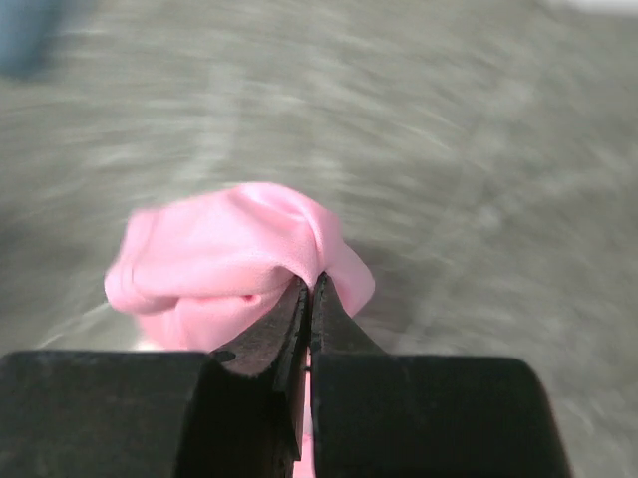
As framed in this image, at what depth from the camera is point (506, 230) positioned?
340 mm

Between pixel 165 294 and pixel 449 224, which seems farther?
pixel 449 224

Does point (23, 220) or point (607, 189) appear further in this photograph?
point (23, 220)

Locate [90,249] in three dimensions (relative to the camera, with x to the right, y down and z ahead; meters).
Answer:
(-0.237, 0.012, 0.389)

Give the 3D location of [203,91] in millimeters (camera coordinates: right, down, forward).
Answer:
(-124, -147, 393)

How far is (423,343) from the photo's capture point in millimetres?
338

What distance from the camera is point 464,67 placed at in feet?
1.19

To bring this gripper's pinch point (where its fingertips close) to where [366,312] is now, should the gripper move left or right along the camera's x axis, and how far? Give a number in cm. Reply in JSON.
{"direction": "right", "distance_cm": 4.0}

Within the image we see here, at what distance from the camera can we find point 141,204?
1.271ft

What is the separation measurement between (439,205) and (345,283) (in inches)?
8.68

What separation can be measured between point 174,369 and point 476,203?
1.139 ft

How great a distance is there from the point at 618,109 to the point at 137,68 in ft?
1.52

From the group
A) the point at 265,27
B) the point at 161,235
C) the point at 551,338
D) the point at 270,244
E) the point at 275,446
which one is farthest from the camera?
the point at 265,27

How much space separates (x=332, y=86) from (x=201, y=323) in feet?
0.95

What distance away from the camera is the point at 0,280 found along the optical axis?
1.305 feet

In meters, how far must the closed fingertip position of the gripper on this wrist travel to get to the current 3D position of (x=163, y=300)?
0.06

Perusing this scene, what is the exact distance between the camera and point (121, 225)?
387 mm

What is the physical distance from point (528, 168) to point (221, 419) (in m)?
0.37

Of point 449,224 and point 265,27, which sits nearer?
point 449,224

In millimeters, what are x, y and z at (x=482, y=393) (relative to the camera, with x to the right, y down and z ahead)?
(13, 13, 32)

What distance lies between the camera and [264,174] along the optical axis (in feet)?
1.23

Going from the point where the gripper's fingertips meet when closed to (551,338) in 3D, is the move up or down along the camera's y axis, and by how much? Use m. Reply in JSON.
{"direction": "down", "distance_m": 0.066}

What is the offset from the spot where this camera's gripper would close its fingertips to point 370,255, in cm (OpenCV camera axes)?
(4.4, -0.2, 20.3)

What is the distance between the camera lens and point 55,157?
0.41 metres

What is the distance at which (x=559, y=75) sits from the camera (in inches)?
13.75

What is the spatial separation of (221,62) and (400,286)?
0.28 m

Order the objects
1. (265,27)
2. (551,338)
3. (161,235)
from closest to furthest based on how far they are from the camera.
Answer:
(161,235) < (551,338) < (265,27)
